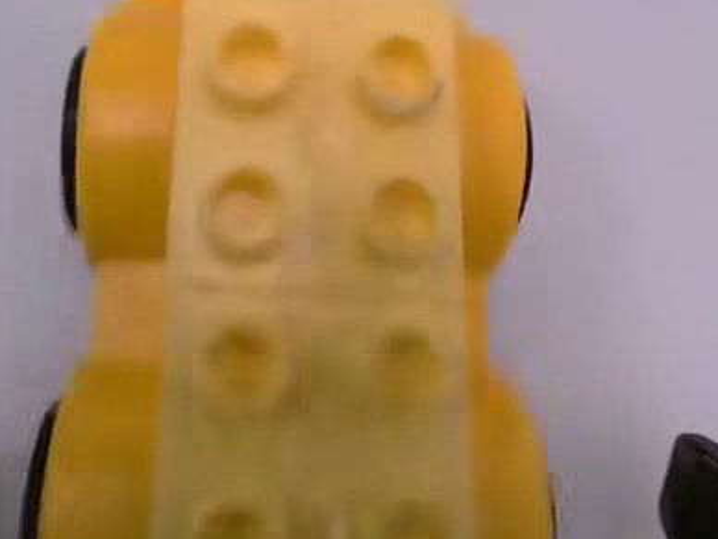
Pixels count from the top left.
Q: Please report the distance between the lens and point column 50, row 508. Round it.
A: 7 centimetres
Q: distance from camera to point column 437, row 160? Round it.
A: 8 centimetres
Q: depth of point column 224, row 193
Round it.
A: 8 centimetres
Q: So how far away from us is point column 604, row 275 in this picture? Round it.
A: 13 centimetres
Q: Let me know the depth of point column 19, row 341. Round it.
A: 11 centimetres
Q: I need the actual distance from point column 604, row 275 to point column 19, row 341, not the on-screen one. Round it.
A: 9 centimetres
